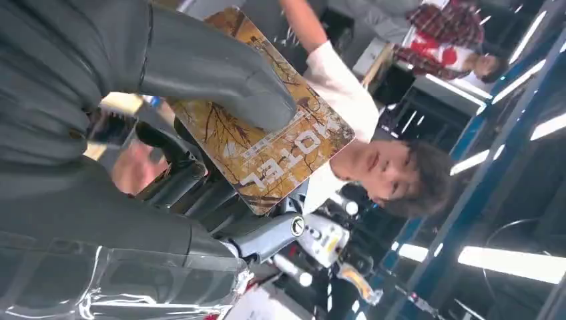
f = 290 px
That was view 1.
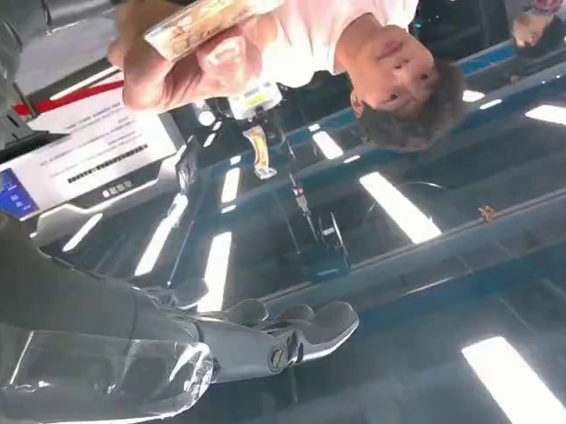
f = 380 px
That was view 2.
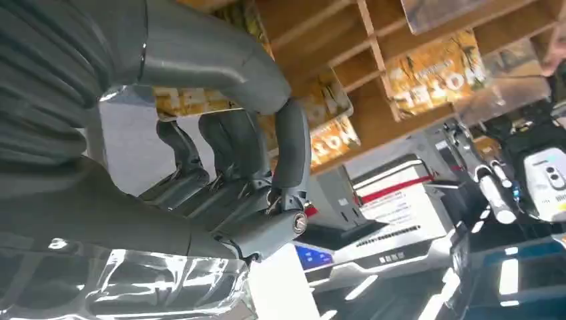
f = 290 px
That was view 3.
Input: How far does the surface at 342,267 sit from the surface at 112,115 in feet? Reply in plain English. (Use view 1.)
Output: Best guess: 5.3 feet.
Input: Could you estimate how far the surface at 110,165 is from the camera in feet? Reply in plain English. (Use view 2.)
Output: 21.8 feet, roughly.
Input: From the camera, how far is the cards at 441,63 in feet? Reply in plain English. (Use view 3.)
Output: About 0.6 feet from the camera.
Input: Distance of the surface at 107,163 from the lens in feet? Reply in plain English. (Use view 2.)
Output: Approximately 21.7 feet.
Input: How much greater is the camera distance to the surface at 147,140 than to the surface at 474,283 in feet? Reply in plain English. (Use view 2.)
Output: About 14.7 feet.
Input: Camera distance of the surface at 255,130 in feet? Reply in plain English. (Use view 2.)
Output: 6.7 feet.
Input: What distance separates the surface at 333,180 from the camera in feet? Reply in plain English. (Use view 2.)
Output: The surface at 333,180 sits about 13.7 feet away.
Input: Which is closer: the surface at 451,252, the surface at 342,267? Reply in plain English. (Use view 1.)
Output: The surface at 342,267.
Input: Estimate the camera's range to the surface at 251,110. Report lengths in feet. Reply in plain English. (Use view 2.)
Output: I'd estimate 6.6 feet.
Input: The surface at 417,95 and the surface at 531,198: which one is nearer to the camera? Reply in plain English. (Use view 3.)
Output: That would be the surface at 417,95.
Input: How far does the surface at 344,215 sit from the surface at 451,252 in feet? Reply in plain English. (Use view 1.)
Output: 7.6 feet
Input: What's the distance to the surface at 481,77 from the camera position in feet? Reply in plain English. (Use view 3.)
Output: 0.6 feet.
